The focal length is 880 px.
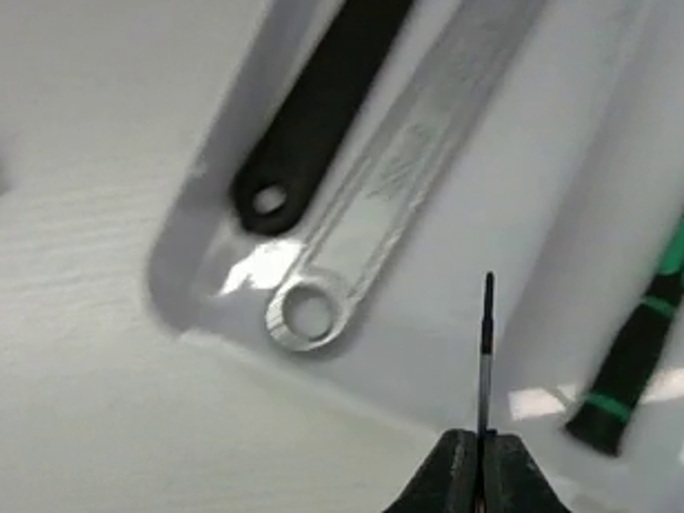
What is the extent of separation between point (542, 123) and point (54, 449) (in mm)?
185

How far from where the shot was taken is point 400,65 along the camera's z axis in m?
0.290

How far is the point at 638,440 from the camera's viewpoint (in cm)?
26.1

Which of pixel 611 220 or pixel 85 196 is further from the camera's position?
pixel 85 196

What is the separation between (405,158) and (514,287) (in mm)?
53

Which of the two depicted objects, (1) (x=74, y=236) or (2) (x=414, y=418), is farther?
(1) (x=74, y=236)

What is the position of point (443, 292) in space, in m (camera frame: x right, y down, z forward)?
(0.032, 0.011, 0.276)

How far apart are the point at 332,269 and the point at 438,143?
5.2 centimetres

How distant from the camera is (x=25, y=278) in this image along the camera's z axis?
29.3 centimetres

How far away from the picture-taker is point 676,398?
0.861 feet

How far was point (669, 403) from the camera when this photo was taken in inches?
10.33

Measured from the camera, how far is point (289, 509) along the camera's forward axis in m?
0.272

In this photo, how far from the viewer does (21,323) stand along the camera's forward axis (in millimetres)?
291

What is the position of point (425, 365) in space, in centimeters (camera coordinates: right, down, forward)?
(2.6, 3.4, 27.3)

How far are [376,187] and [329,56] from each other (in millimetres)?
45

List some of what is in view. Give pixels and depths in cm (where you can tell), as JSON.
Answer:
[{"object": "tray", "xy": [200, 287], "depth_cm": 28.2}, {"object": "thin held screwdriver", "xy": [487, 336]}]

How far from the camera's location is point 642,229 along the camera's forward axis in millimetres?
273
